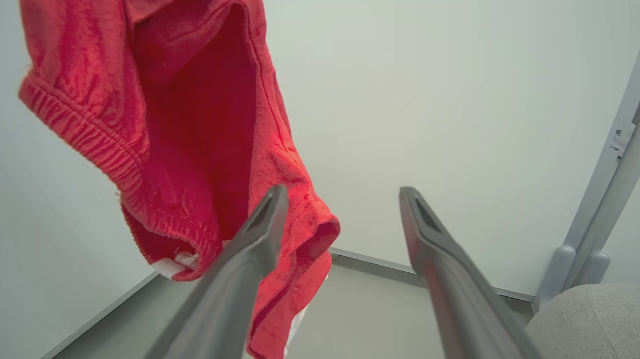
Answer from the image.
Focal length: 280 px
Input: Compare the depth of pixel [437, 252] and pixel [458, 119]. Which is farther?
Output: pixel [458, 119]
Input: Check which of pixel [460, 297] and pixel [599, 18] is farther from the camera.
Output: pixel [599, 18]
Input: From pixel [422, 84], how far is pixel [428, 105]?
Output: 1.7 in
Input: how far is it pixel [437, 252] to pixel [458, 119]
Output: 20.8 in
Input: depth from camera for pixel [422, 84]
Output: 20.7 in
